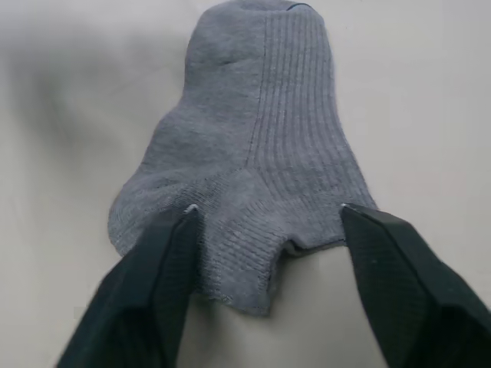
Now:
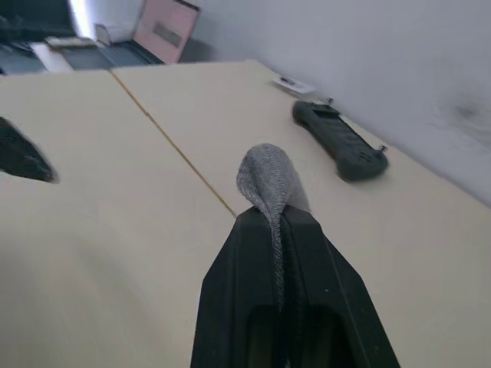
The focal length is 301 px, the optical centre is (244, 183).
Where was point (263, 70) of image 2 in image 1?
out of view
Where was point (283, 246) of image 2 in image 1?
on the gripper
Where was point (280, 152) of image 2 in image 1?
moved
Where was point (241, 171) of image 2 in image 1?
moved
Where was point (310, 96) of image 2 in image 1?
out of view
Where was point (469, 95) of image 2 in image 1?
out of view
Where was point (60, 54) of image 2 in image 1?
out of view
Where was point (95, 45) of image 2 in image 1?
out of view
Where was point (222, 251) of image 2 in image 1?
on the gripper
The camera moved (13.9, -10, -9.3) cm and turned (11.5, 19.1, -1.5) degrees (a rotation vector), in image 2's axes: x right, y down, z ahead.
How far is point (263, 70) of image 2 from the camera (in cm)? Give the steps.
In image 1: out of view, so can't triangulate
Depth by eye ≈ 78.5 cm
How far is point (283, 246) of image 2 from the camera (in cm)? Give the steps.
In image 1: it moves with the camera, so can't triangulate
Depth by eye ≈ 7.3 cm
